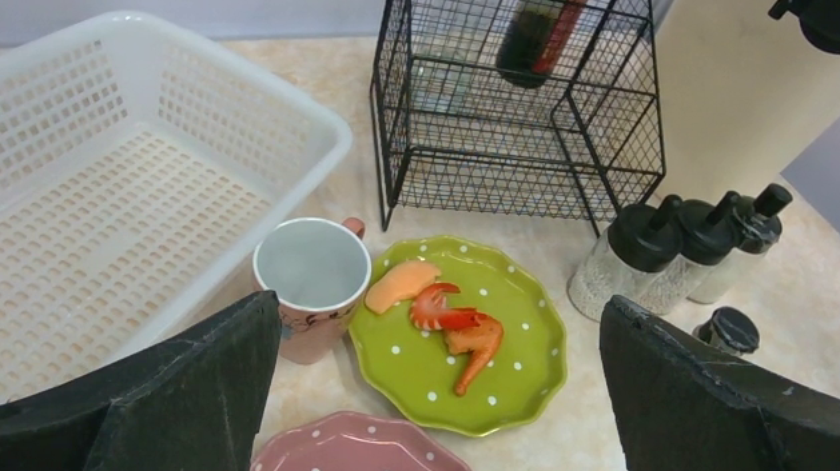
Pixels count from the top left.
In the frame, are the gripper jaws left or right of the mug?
right
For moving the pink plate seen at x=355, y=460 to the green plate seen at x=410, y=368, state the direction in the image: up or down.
up
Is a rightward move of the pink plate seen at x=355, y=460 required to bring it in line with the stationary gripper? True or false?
True.
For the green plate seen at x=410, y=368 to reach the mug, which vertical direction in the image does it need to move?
up
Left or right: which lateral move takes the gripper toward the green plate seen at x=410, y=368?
left
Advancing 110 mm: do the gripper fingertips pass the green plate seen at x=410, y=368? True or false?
False.
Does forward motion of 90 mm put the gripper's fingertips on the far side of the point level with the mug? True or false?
False.
